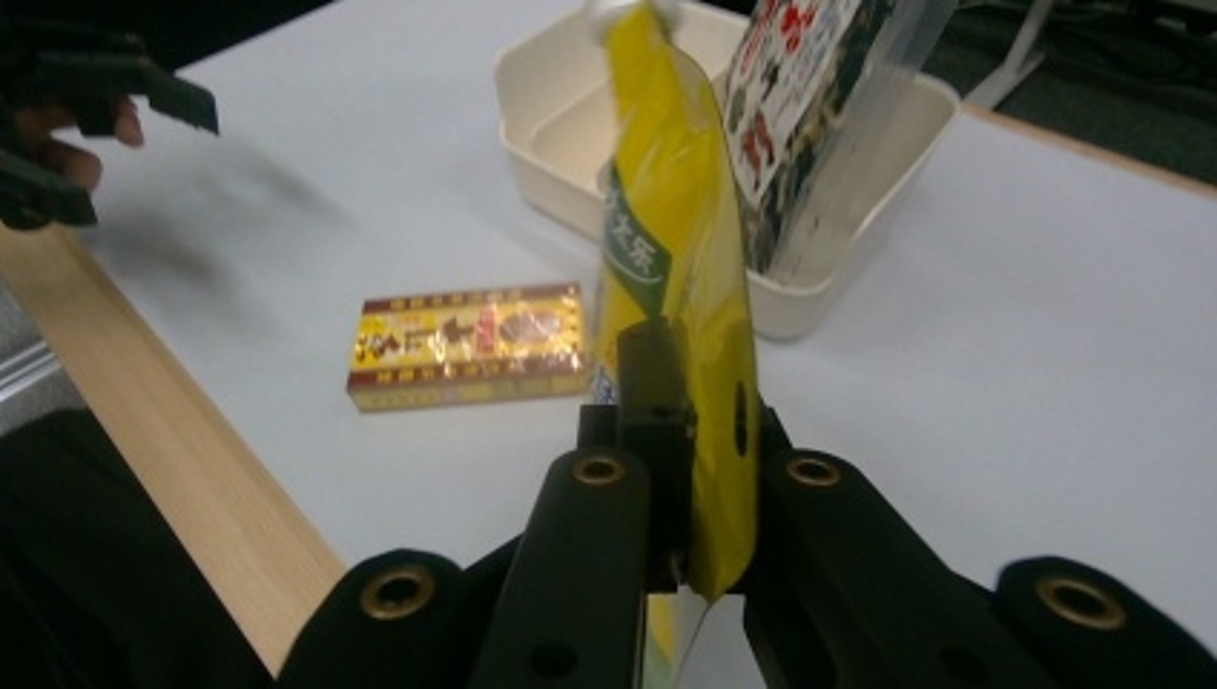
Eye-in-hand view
> What is the true length of the box at [480, 345], not its size in pixels? Tell me briefly.
About 12 cm, I think.
